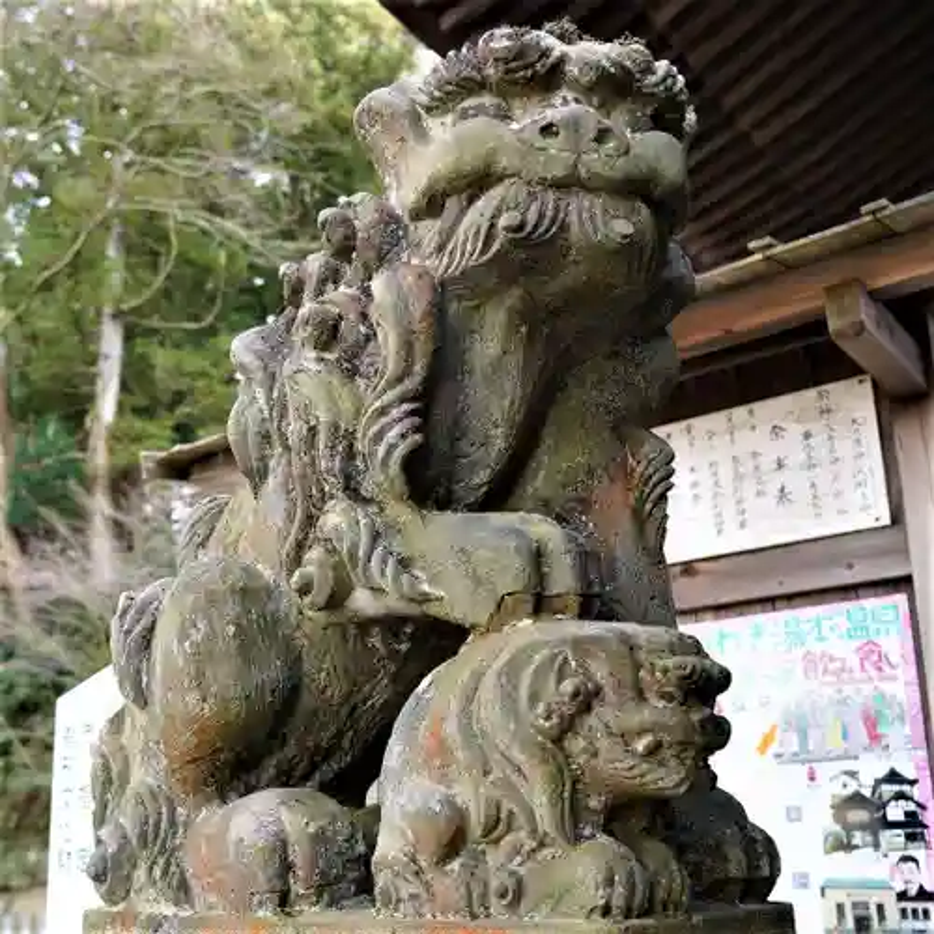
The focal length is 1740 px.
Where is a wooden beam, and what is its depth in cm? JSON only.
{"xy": [792, 570], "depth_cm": 394.0}
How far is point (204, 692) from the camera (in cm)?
195.4
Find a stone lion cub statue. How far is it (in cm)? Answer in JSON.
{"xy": [546, 774], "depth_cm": 173.7}
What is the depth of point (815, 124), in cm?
378.9
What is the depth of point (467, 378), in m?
2.003
